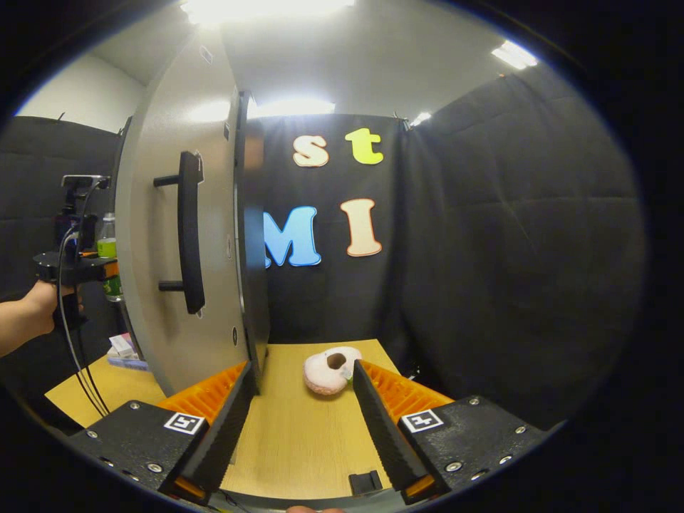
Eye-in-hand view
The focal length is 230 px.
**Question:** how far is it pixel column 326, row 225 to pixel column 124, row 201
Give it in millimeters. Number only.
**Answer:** 962

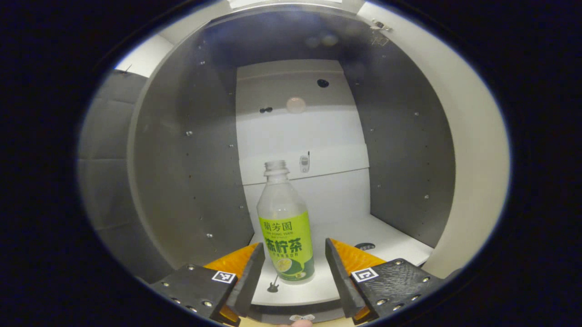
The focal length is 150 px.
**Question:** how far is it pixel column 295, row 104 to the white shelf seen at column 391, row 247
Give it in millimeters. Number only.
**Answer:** 490

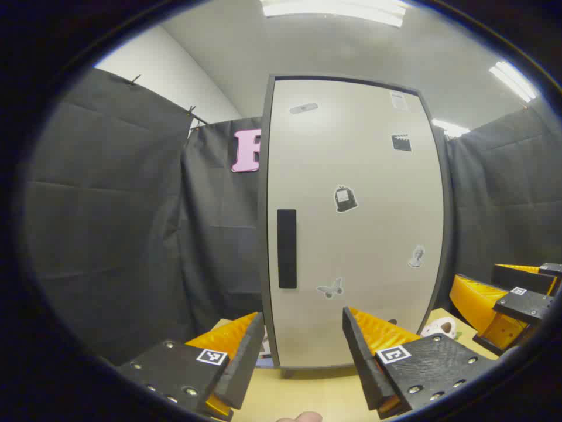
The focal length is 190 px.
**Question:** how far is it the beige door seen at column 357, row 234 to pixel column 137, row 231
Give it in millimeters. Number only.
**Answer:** 971

